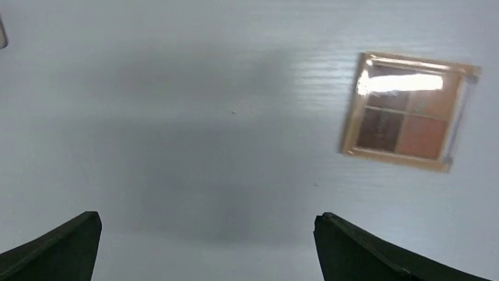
Q1. How broad is the multicoloured eyeshadow palette at (411, 100)? (in metres)
A1. Roughly 0.07 metres

Q2. Find the distance between the multicoloured eyeshadow palette at (411, 100) and the camera. (in metres)
A2. Roughly 0.23 metres

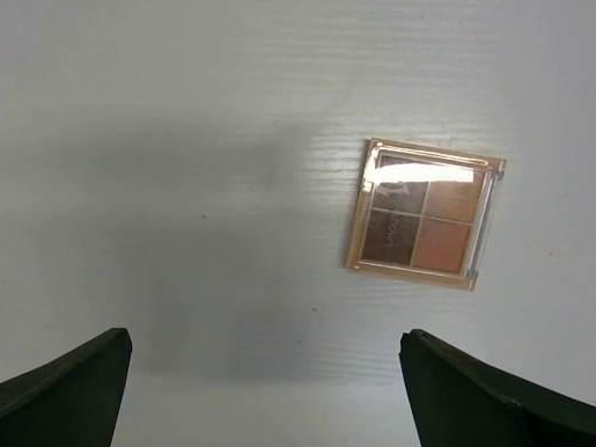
Q3. How broad is the eyeshadow palette at (424, 203)? (in metres)
A3. Roughly 0.07 metres

Q4. Find the distance between the eyeshadow palette at (424, 203) and the camera. (in metres)
A4. Roughly 0.23 metres

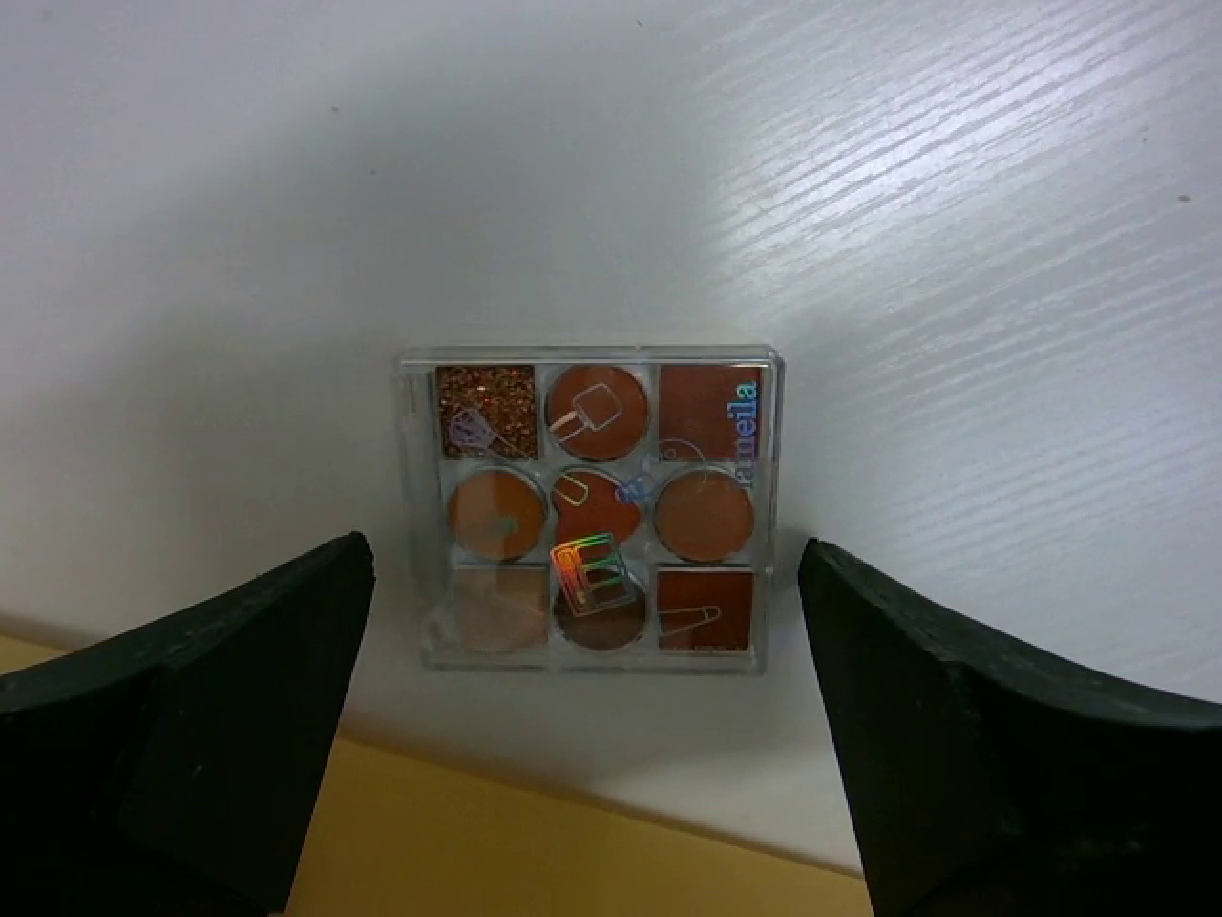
Q5. Find the distance between the eyeshadow palette at (592, 486) and the camera. (in metres)
A5. Roughly 0.14 metres

